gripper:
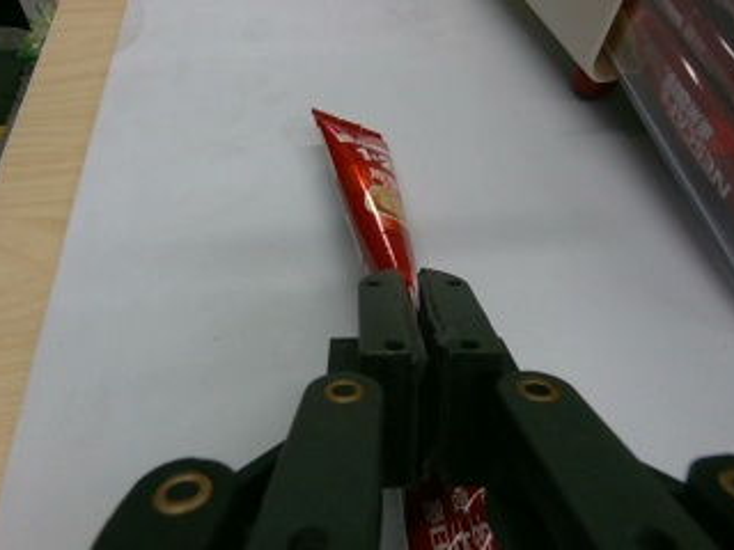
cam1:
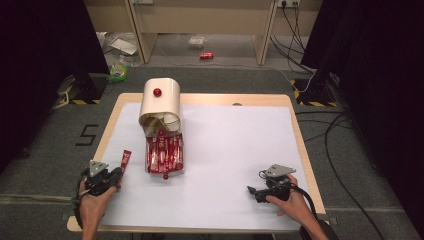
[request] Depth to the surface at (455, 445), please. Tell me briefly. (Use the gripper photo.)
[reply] Depth: 0.078 meters.
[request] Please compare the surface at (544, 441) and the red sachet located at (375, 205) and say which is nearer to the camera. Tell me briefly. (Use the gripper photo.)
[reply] Going with the surface at (544, 441).
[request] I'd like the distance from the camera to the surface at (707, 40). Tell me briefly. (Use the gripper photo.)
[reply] 0.130 meters or so.
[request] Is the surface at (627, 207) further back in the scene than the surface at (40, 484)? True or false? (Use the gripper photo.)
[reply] true
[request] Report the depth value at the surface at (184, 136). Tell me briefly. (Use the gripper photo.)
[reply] Maybe 0.172 meters.
